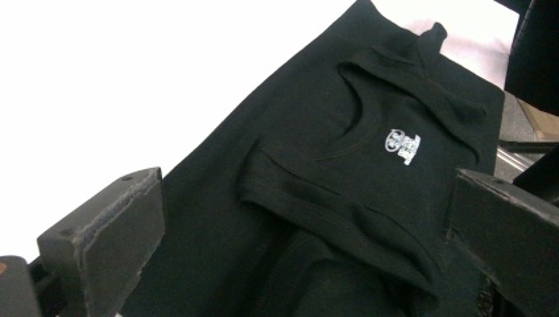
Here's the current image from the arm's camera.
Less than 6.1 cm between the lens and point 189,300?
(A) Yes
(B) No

B

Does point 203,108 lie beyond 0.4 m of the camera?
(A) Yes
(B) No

B

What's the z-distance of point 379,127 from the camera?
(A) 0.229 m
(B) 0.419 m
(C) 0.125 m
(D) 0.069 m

A

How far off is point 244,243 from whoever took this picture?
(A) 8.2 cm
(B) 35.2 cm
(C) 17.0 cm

C

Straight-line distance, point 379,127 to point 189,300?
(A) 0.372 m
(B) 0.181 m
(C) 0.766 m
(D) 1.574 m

B

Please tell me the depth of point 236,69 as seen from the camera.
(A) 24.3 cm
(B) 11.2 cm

A

